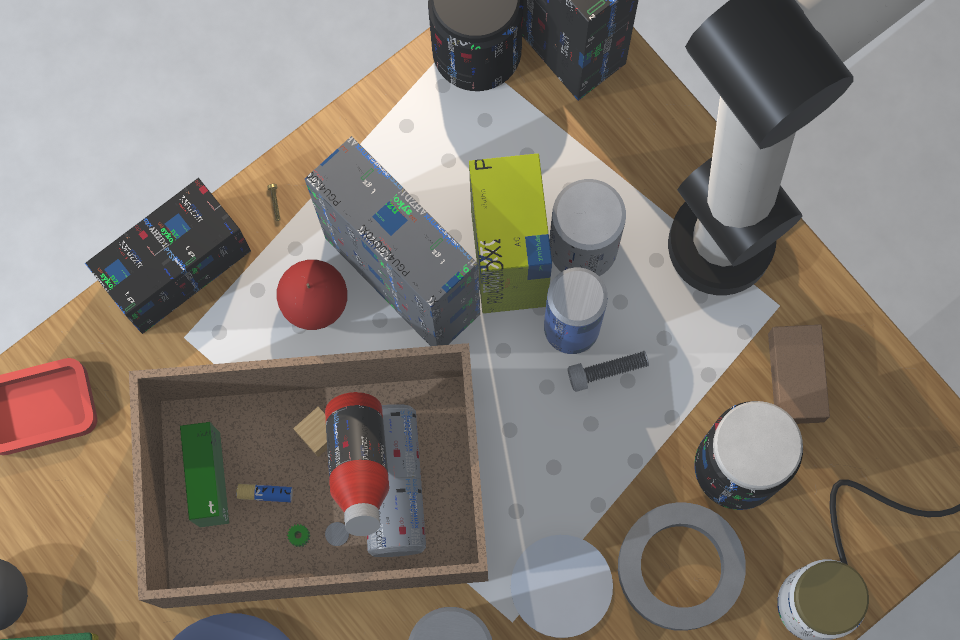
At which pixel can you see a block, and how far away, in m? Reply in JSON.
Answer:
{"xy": [313, 431], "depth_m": 1.696}

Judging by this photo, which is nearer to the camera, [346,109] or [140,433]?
[140,433]

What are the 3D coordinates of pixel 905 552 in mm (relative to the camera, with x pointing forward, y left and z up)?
(1702, -392, -214)

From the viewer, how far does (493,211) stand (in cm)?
159.9

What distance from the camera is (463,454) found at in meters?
1.721

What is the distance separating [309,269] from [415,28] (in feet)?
3.248

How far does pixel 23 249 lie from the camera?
255.6 cm

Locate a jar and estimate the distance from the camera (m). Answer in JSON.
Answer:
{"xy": [748, 455], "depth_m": 1.580}

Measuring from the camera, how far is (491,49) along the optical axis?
168.9cm

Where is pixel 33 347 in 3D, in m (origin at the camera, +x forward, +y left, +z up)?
(1.750, 0.423, -0.026)

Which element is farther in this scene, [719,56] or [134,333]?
[134,333]

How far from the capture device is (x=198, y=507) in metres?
1.647

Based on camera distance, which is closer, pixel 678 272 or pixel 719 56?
pixel 719 56

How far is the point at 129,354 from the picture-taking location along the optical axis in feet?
5.733

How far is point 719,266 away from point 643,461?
19.5 centimetres

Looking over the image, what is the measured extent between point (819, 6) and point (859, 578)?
595 mm

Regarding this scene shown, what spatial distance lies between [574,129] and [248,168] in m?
0.318

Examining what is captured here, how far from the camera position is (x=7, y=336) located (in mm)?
2530

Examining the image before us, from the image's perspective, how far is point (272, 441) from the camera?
172.5cm
